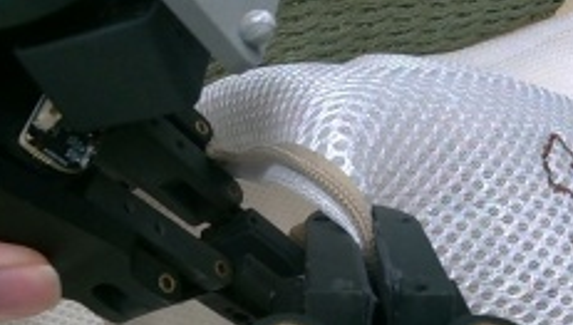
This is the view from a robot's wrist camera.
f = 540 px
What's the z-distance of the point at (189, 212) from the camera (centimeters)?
Its depth is about 16.8 cm.
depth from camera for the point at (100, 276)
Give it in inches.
Its depth is about 4.0 in.
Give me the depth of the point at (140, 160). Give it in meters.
Looks like 0.156 m.
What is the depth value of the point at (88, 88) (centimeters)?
About 8.2 cm from the camera.
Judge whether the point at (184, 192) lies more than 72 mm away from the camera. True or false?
True
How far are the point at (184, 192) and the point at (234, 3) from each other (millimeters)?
About 100 mm.
